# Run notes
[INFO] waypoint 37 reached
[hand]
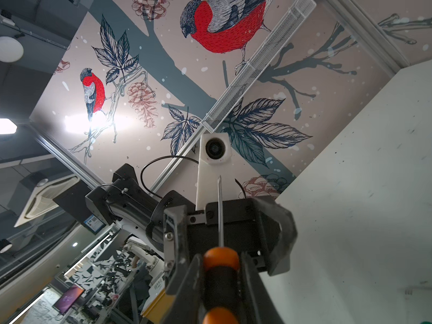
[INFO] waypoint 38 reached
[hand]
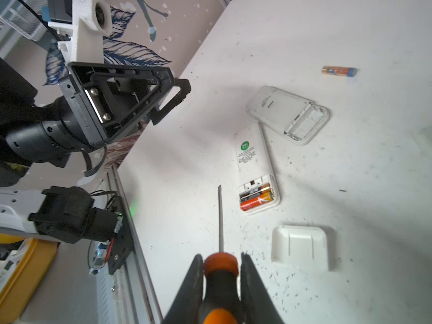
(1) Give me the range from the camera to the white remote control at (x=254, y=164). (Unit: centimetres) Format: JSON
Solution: {"answer_cm": 24.5}
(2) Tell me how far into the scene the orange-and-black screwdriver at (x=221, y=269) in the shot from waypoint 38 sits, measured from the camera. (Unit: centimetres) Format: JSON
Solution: {"answer_cm": 8.9}
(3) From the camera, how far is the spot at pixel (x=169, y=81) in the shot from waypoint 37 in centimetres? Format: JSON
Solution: {"answer_cm": 68.5}
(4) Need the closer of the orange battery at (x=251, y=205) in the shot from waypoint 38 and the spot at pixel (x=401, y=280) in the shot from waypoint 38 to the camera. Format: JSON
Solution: {"answer": "spot at pixel (x=401, y=280) in the shot from waypoint 38"}
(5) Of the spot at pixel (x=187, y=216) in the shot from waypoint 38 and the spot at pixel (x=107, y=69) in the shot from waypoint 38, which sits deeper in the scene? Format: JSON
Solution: {"answer": "spot at pixel (x=187, y=216) in the shot from waypoint 38"}
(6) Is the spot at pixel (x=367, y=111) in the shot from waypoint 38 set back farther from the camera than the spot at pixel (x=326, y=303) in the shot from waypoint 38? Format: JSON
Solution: {"answer": true}
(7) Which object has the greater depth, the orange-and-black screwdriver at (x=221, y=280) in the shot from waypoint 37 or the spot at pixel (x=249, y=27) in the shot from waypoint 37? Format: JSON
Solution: {"answer": "spot at pixel (x=249, y=27) in the shot from waypoint 37"}
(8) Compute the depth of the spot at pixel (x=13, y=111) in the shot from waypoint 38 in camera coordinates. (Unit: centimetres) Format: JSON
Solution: {"answer_cm": 19.8}
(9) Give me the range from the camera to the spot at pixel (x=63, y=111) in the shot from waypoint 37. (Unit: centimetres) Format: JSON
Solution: {"answer_cm": 76.4}
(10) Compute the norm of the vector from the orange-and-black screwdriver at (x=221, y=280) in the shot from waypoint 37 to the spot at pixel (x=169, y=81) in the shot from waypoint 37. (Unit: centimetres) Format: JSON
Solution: {"answer_cm": 71.3}
